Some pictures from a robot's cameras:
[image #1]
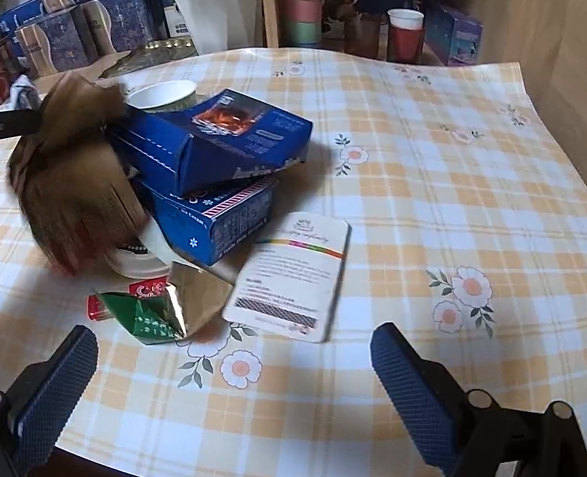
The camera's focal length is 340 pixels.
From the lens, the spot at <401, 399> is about 3.6in away.
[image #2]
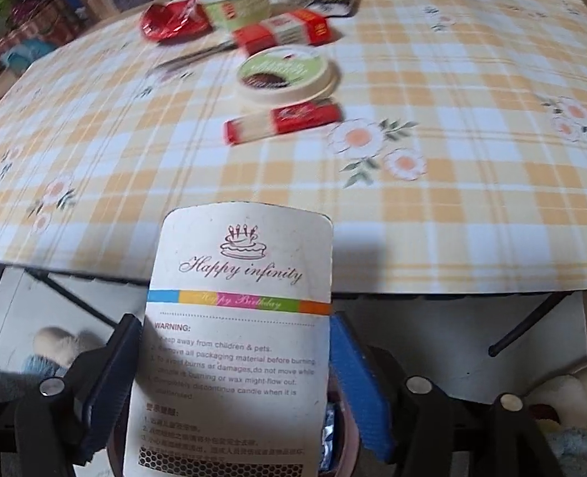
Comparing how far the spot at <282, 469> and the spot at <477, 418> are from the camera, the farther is the spot at <282, 469>.
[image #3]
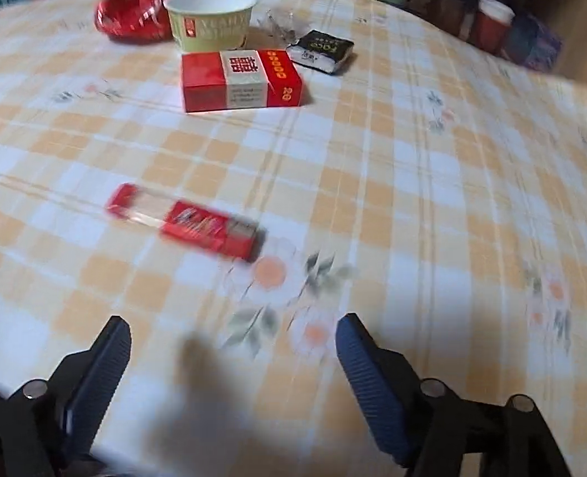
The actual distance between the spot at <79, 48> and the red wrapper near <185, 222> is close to 11.8in.
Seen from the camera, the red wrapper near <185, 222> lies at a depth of 6.7in.
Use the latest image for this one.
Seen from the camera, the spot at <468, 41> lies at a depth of 18.8in.
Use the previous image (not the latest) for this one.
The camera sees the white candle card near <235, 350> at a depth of 4.1in.
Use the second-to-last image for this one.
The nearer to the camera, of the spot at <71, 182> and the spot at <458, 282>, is the spot at <458, 282>.
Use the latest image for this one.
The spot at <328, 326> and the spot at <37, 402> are 5.1in apart.
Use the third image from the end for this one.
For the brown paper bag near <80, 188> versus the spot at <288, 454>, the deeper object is the brown paper bag near <80, 188>.
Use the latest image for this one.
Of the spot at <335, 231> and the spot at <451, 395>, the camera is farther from the spot at <335, 231>.
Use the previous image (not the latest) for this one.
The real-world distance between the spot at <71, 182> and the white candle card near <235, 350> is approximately 10.2in.
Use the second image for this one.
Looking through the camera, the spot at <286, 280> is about 4.6in away.
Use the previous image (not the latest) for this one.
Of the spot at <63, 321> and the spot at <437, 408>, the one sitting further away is the spot at <63, 321>.
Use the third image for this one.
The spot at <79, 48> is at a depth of 11.3in.
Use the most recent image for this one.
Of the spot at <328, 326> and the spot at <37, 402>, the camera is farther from the spot at <328, 326>.
